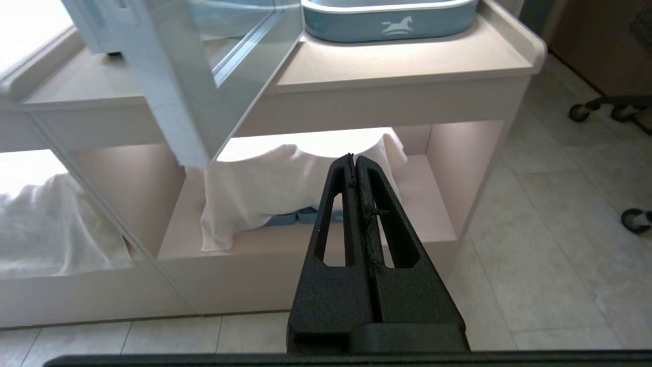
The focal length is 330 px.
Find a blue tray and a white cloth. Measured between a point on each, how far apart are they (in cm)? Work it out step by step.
Blue tray: pixel (343, 21), depth ~ 58.1 cm
White cloth: pixel (266, 176), depth ~ 81.1 cm
Gap in the image plane ~ 32.2 cm
Depth gap = 81.1 - 58.1 = 23.0 cm
Distance = sqrt(gap in the image plane**2 + depth gap**2) = sqrt(32.2**2 + 23.0**2) = 39.6 cm
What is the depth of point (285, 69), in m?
0.551
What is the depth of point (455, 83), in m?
0.531
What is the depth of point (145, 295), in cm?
103.1
